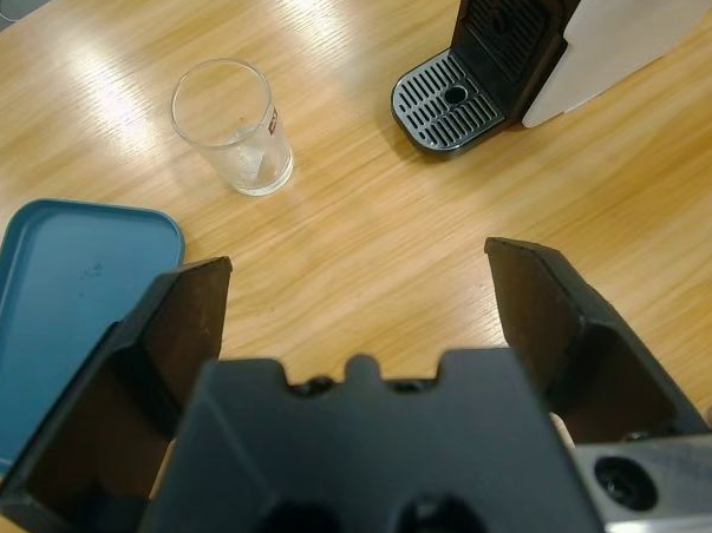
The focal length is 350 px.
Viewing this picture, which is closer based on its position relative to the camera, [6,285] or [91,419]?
[91,419]

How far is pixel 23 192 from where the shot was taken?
335 millimetres

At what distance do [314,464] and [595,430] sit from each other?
67 millimetres

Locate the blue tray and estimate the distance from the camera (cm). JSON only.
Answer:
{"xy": [69, 297], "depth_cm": 30.9}

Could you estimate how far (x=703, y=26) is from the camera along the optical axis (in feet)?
1.111

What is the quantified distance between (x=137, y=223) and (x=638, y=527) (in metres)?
0.371

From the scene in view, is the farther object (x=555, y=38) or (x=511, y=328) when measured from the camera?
(x=555, y=38)

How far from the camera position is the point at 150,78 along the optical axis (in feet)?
1.168

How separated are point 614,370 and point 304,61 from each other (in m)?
0.372

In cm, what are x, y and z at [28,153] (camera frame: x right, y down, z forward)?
(-32.1, -11.1, 34.4)

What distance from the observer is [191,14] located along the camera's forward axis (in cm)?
37.1

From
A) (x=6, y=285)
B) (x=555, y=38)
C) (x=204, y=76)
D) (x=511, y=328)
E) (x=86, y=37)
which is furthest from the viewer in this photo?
(x=86, y=37)

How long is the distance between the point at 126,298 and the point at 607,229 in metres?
0.418

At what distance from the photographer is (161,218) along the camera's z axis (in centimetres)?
31.6

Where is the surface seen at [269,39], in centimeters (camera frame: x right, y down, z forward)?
(-8.6, -22.5, 35.9)

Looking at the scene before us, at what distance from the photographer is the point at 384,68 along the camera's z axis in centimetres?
34.5

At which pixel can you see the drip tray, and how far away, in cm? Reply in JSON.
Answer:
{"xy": [445, 106], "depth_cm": 30.4}

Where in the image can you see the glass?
(234,124)

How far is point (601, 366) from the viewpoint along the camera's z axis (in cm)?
7.4

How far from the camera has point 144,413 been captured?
0.255 feet
